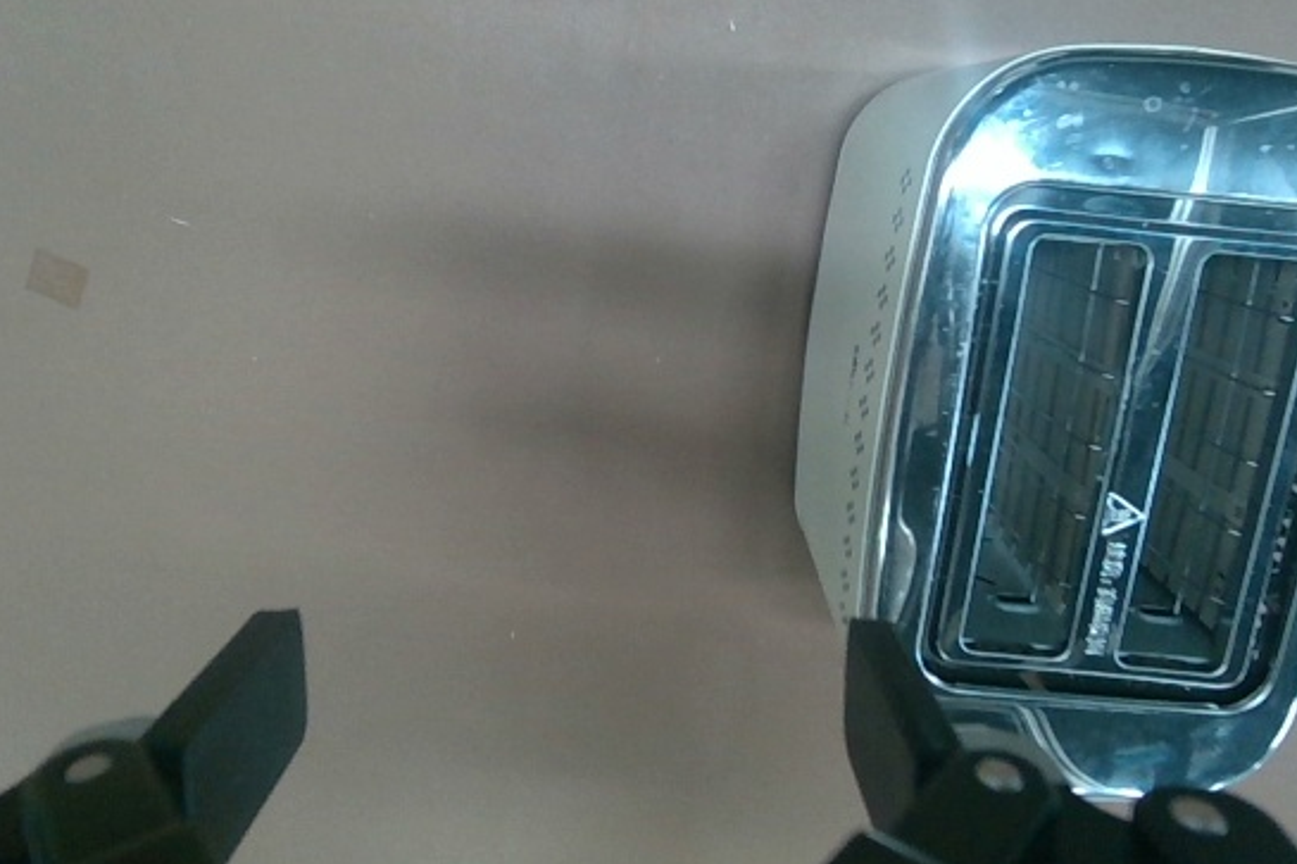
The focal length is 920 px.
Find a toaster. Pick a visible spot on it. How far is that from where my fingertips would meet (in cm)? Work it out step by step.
Where the fingertips would meet: at (583, 639), depth ≈ 16.4 cm
Toaster: at (1105, 329), depth ≈ 29.6 cm
Ahead = object depth - fingertip depth = 29.6 - 16.4 = 13.2 cm
Right of the fingertips ≈ 16.0 cm
Down from the fingertips ≈ -5.1 cm
Straight-line distance = √(ahead² + right² + down²) = √(13.2² + 16.0² + (-5.1)²) = 21.4 cm
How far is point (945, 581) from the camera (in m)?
0.297
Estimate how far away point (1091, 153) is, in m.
0.270
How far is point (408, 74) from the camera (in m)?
0.446
